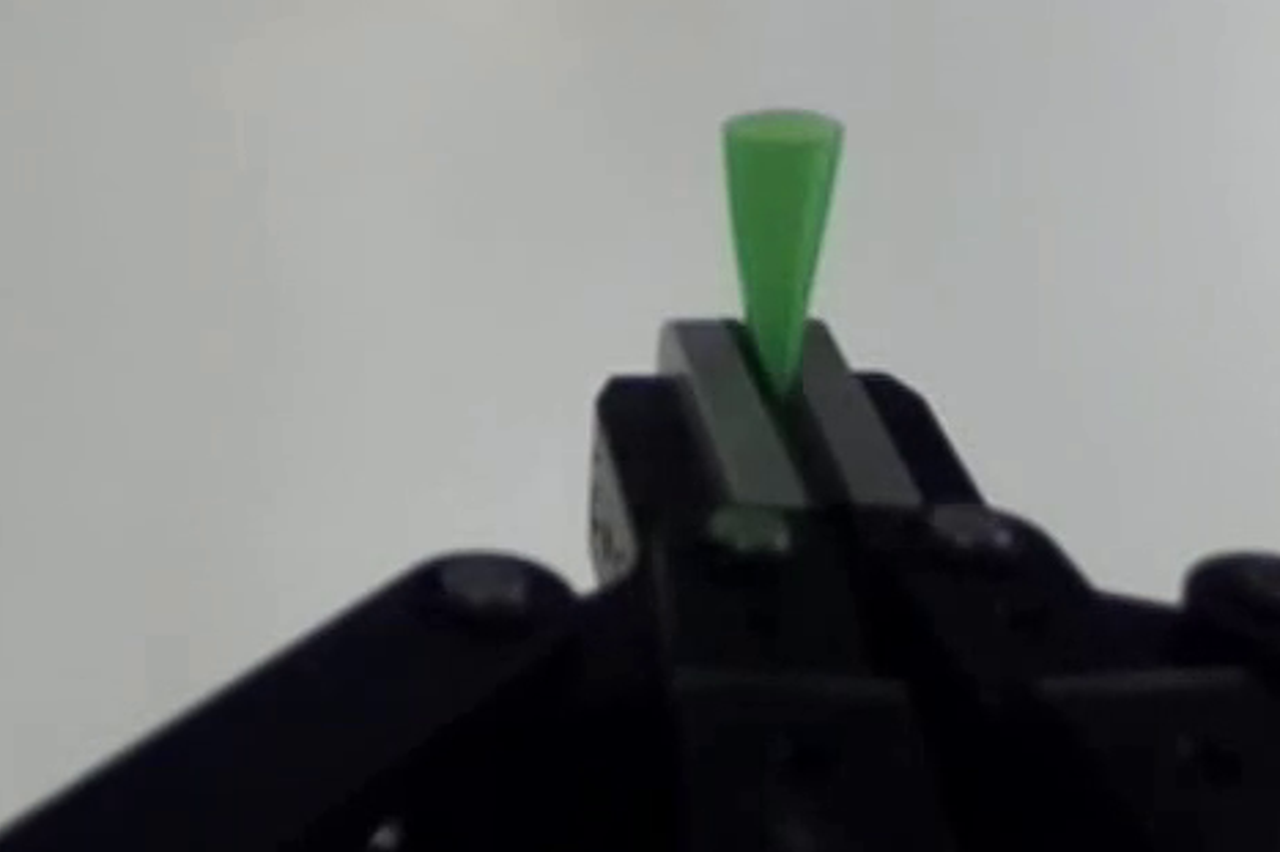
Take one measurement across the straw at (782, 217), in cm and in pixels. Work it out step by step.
Real size ≈ 2.3 cm
Edge pixels: (782, 110), (782, 390)
Size in the image = 390 − 110 = 280 px
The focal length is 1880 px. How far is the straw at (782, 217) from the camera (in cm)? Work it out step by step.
Distance from the camera = focal length × real size / size in the image = 1880 × 2.3 / 280 = 15.4 cm
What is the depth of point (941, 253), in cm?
50.3
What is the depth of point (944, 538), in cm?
12.5
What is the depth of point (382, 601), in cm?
11.9
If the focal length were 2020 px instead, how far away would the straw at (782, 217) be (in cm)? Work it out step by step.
Distance from the camera = focal length × real size / size in the image = 2020 × 2.3 / 280 = 16.6 cm
